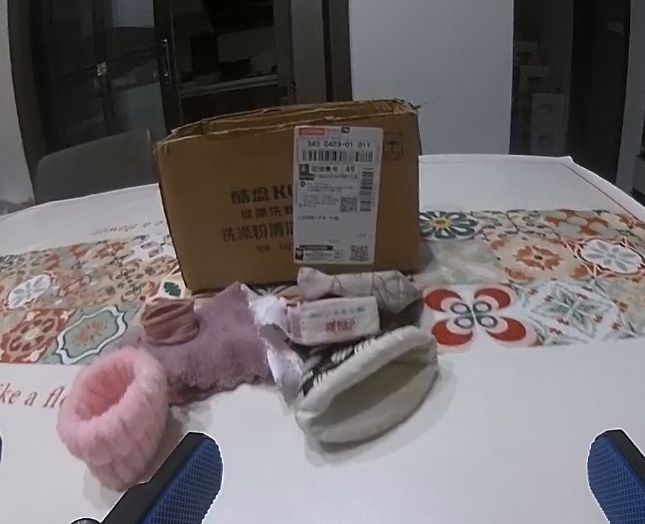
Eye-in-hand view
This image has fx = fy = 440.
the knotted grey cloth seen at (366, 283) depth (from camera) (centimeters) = 32.1
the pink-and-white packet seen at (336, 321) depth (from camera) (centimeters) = 27.6
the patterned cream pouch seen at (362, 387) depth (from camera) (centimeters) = 25.2
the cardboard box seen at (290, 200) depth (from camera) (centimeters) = 38.4
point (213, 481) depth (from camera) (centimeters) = 10.2
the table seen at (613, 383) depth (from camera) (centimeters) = 25.0
